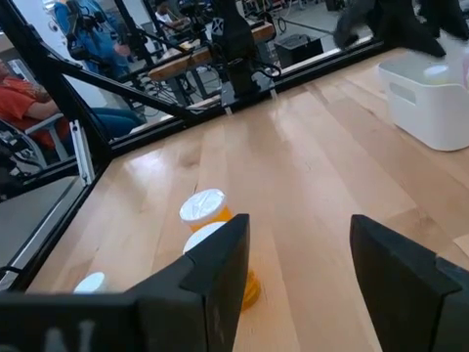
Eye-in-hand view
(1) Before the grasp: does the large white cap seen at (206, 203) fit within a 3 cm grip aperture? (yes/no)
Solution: no
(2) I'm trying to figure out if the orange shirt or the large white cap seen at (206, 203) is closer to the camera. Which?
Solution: the large white cap
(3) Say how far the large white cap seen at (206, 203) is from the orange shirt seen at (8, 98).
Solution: 213.3 cm
